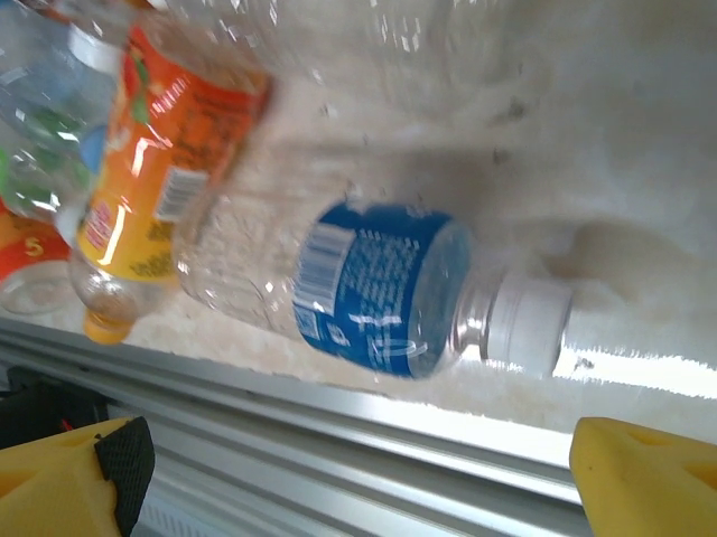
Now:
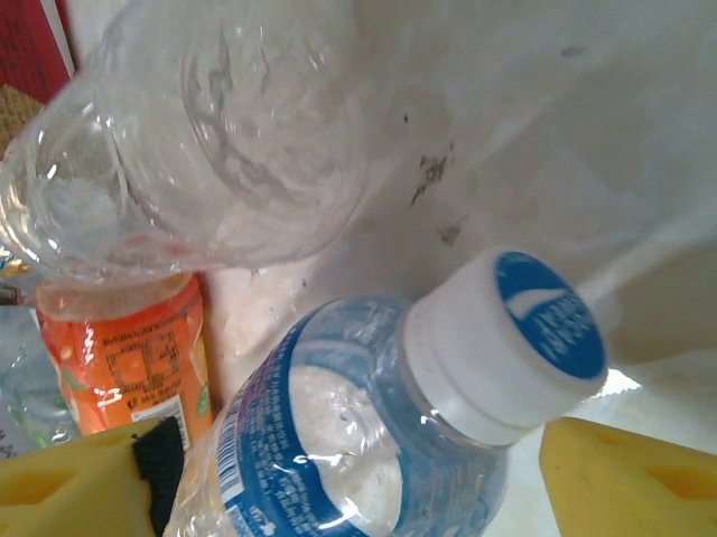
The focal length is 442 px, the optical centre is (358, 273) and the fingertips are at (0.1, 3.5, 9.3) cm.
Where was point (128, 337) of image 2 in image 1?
[211, 104]
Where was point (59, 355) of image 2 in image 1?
[147, 85]
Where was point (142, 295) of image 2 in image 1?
[231, 77]
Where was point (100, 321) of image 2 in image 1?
[198, 78]
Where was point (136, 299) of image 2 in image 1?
[226, 77]
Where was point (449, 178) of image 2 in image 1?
[524, 123]
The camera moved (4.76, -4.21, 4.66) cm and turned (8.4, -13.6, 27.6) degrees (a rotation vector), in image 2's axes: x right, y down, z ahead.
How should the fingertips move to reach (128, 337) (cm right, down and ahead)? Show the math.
Match in image 1: (211, 104)
Lens distortion: small
With the camera's turn undone = (211, 104) rotated by (-8.4, 13.6, -27.6) degrees = (280, 235)
Disparity in x = 280 - 128 = 152 px
Pixels from centre = 280 - 358 = -78 px
Depth = (focal length · move right - pixels from centre · move ahead) / disparity = (442 · 4.76 - (-78) · 4.66) / 152 = (2103.92 - (-363.48)) / 152 = 2467.4 / 152 = 16.2 cm
Right of the camera = (x - centre x) · depth / focal length = (128 - 358) · 16.2 / 442 = -8.4 cm
Down from the camera = (y - centre y) · depth / focal length = (337 - 273) · 16.2 / 442 = 2.3 cm
Offset = (right, down, depth) - fingertips = (-8.4, 2.3, 16.2) - (0.1, 3.5, 9.3) = (-8.5, -1.2, 6.9) cm
Is that point where the fingertips would close? no
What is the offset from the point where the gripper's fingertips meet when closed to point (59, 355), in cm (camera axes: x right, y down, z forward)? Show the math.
Match in image 1: (147, 85)
Lens distortion: small
With the camera's turn undone = (147, 85) rotated by (-8.4, 13.6, -27.6) degrees = (227, 248)
Disparity in x = 227 - 59 = 168 px
Pixels from centre = 227 - 358 = -131 px
Depth = (focal length · move right - pixels from centre · move ahead) / disparity = (442 · 4.76 - (-131) · 4.66) / 168 = (2103.92 - (-610.46)) / 168 = 2714.38 / 168 = 16.2 cm
Right of the camera = (x - centre x) · depth / focal length = (59 - 358) · 16.2 / 442 = -11.0 cm
Down from the camera = (y - centre y) · depth / focal length = (355 - 273) · 16.2 / 442 = 3.0 cm
Offset = (right, down, depth) - fingertips = (-11.0, 3.0, 16.2) - (0.1, 3.5, 9.3) = (-11.1, -0.5, 6.9) cm
Is that point where the fingertips would close? no
